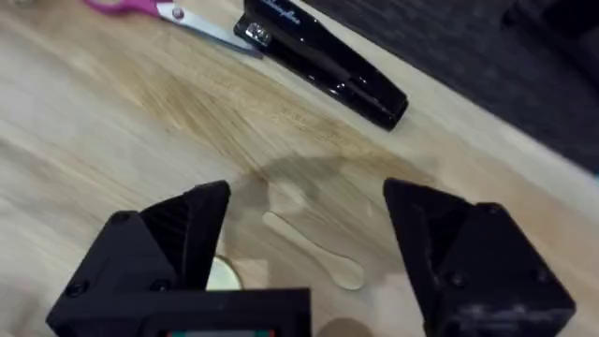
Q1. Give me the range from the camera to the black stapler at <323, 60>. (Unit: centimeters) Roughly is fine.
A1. 30 centimetres

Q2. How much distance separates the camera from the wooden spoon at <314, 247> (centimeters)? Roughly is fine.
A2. 32 centimetres

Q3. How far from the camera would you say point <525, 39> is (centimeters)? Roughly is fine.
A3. 135 centimetres

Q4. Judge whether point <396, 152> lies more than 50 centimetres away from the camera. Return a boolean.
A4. false

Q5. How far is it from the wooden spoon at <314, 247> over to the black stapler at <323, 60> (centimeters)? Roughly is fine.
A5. 17 centimetres

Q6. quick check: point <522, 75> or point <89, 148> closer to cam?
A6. point <89, 148>

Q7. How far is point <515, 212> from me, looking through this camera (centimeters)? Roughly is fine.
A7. 34 centimetres

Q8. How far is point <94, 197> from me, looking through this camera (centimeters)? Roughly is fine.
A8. 32 centimetres

